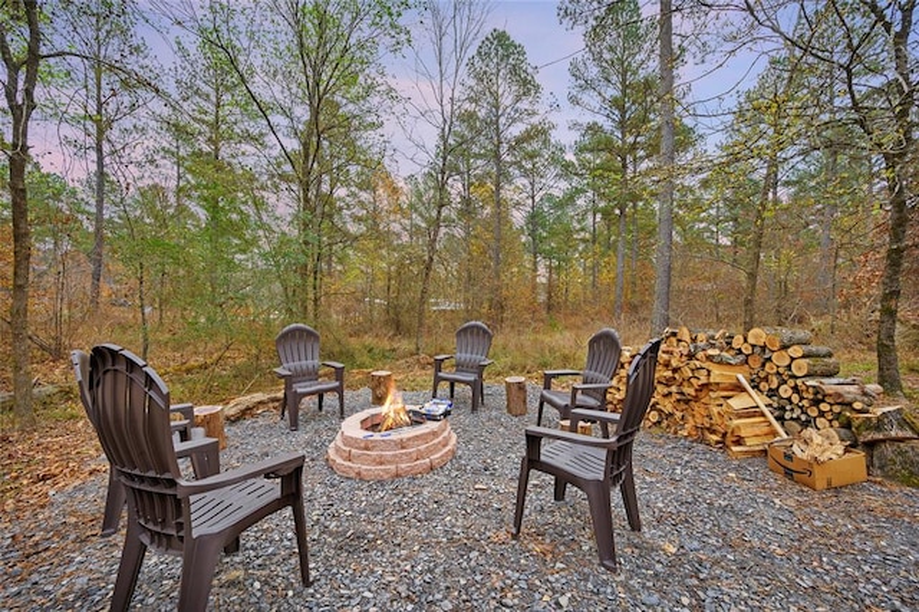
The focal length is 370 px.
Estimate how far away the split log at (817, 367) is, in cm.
303.7
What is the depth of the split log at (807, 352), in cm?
307.0
